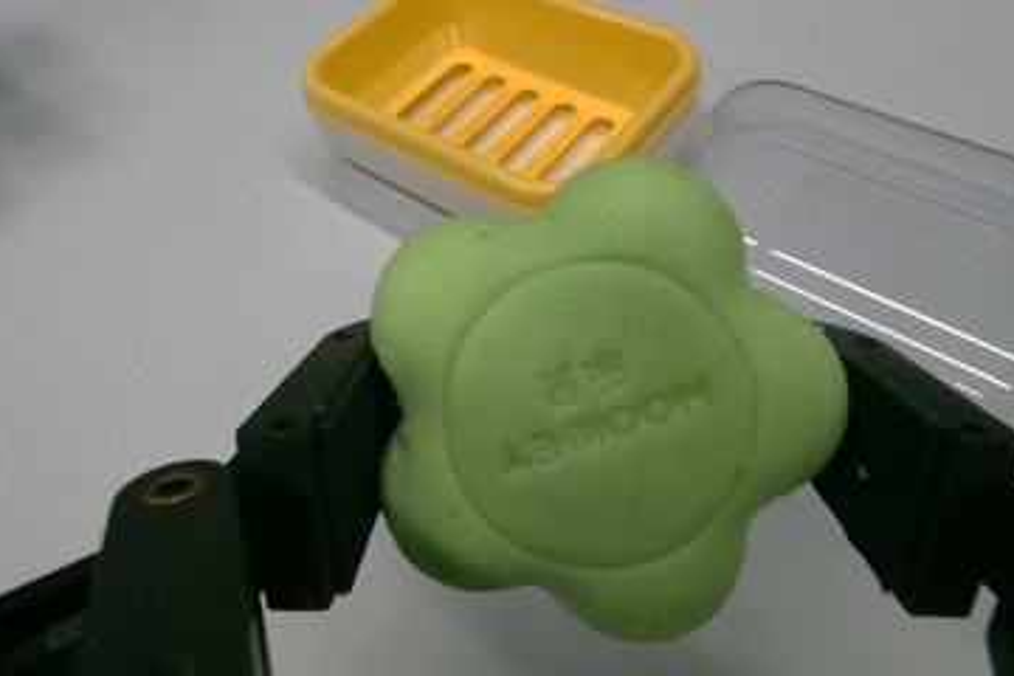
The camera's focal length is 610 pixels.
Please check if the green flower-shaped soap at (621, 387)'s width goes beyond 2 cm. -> yes
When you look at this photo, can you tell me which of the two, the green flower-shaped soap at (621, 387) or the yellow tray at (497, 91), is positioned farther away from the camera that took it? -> the yellow tray
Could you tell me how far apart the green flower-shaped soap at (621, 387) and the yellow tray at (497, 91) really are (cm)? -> 20.9 cm
